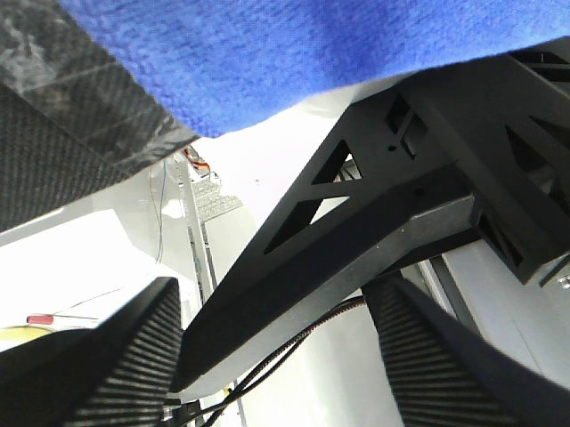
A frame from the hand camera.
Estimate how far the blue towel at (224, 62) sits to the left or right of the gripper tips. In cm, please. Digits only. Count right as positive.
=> -1.2
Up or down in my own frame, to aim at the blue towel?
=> up
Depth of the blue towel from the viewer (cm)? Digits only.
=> 9.1
